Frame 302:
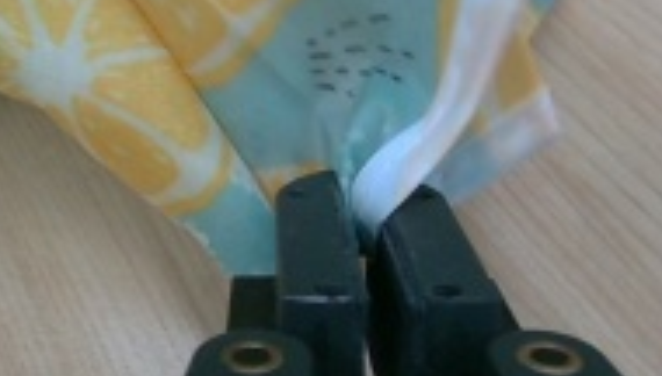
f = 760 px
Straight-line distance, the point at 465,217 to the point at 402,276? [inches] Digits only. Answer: 2.0
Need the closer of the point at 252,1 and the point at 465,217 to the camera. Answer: point at 252,1
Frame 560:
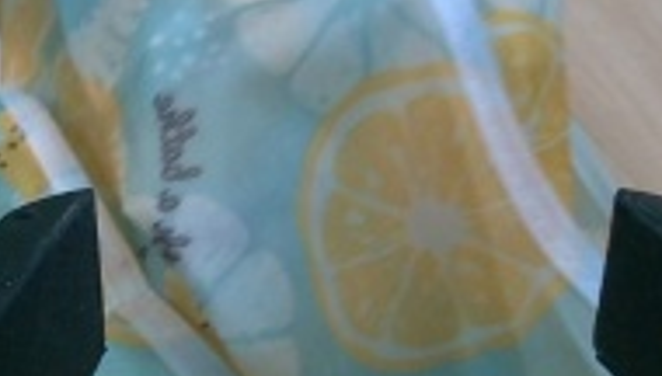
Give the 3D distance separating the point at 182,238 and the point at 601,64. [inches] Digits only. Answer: 7.2
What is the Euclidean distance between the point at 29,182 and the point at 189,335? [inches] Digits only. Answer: 1.9
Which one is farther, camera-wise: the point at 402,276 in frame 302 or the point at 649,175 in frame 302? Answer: point at 649,175 in frame 302
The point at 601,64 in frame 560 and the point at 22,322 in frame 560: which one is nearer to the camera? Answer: point at 22,322 in frame 560
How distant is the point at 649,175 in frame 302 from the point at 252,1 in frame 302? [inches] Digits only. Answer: 3.4
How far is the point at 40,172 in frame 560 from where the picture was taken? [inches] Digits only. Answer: 6.3
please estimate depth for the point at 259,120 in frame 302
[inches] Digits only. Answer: 4.5
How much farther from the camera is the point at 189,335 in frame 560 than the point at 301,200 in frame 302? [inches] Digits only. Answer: 2.2
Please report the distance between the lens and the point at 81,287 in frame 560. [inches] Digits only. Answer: 3.6
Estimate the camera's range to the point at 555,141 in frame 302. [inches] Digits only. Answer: 5.8
